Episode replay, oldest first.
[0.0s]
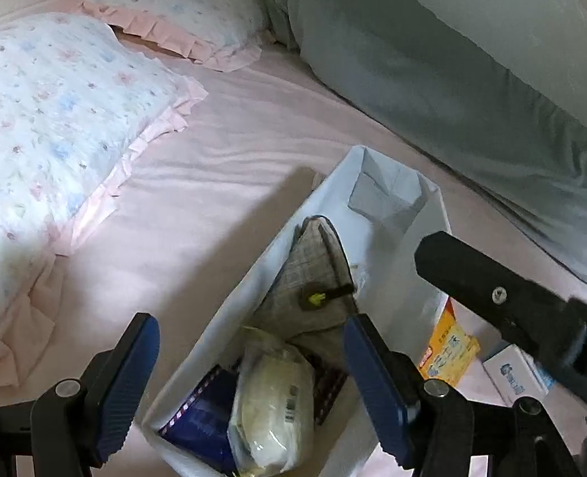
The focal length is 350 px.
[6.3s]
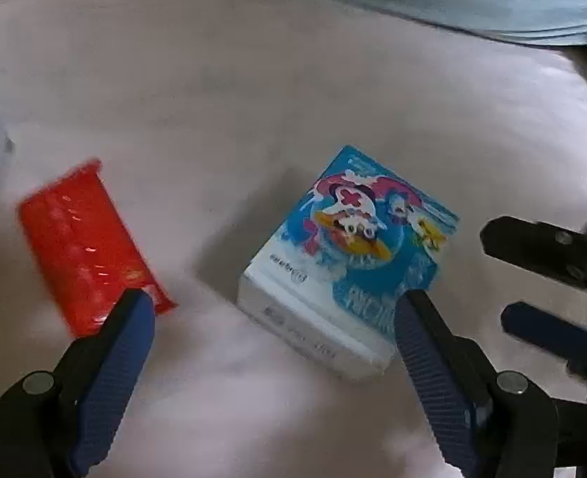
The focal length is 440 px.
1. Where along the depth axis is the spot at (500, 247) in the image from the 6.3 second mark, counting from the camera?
15.8 centimeters
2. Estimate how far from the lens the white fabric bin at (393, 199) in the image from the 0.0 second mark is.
38.0 centimeters
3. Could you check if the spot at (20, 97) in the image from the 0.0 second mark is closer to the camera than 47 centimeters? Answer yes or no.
Yes
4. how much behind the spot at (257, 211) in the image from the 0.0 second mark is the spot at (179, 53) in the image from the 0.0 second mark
19.1 centimeters
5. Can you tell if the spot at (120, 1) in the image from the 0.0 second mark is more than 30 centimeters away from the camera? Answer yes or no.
Yes
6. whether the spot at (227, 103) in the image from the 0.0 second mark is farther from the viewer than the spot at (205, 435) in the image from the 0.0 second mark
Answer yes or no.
Yes
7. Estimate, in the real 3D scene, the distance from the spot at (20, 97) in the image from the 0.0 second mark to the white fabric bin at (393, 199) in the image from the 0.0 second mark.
44.5 centimeters
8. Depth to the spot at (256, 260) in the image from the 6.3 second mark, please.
20.5 centimeters
